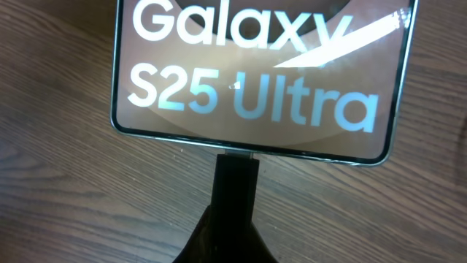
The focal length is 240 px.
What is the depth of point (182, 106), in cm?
6.5
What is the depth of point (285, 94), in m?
0.062
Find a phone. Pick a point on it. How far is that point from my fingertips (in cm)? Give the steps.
Where the fingertips would meet: pixel (230, 217), depth ~ 9.5 cm
Phone: pixel (260, 76), depth ~ 6.2 cm
Forward = object depth - fingertip depth = 6.2 - 9.5 = -3.3 cm
Right of the fingertips ~ 0.8 cm
Down from the fingertips ~ -4.9 cm
Straight-line distance = sqrt(forward**2 + right**2 + down**2) = sqrt((-3.3)**2 + 0.8**2 + (-4.9)**2) = 6.0 cm
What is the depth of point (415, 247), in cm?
23.9
